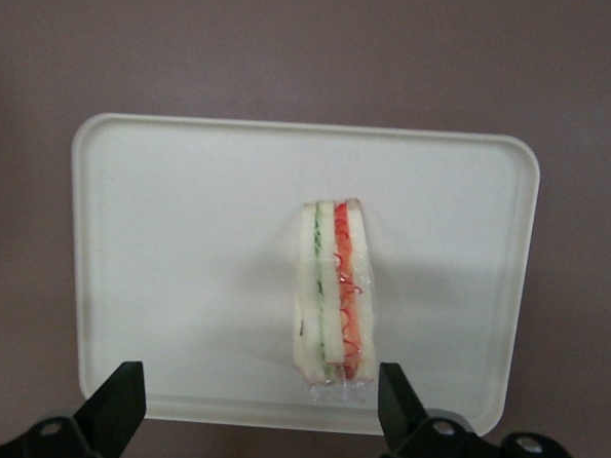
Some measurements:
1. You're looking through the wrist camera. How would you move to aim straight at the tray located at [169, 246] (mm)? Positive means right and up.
-94, 17
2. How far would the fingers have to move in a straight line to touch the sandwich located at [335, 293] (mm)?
128
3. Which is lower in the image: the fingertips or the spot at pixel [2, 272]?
the fingertips
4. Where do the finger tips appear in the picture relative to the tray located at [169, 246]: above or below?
below
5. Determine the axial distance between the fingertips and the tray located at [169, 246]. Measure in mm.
184
